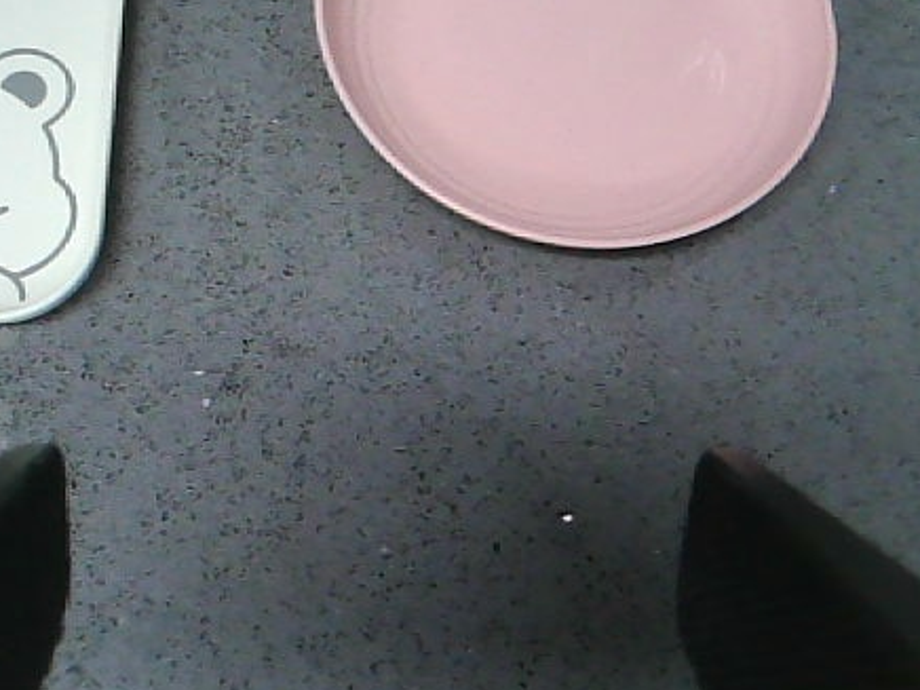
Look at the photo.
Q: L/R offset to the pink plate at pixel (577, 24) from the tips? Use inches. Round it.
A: Probably 3 in to the right.
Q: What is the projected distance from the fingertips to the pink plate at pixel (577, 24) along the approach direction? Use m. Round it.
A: About 0.33 m, forward only.
